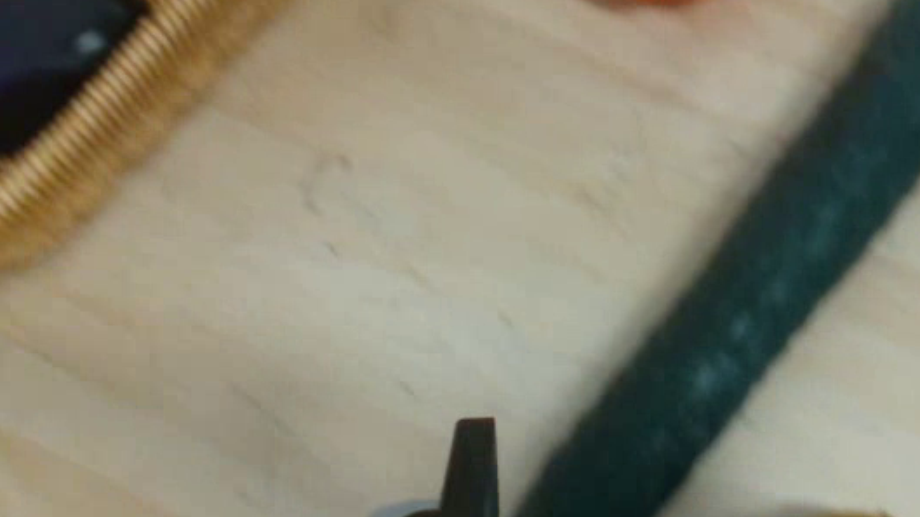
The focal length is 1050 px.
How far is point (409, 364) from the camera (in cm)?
32.1
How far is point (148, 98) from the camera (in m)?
0.306
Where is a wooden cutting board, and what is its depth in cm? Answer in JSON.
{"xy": [343, 310], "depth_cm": 32.6}
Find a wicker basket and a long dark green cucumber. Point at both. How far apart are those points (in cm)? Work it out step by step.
Wicker basket: at (152, 63), depth ≈ 29.3 cm
Long dark green cucumber: at (813, 241), depth ≈ 30.1 cm
Difference in the image plane ≈ 19.1 cm
Depth difference = 30.1 - 29.3 = 0.8 cm
Total distance = sqrt(difference in the image plane^2 + depth difference^2) = sqrt(19.1^2 + 0.8^2) = 19.1 cm
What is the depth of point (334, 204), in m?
0.335
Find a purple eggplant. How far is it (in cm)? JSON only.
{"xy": [49, 39], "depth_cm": 30.2}
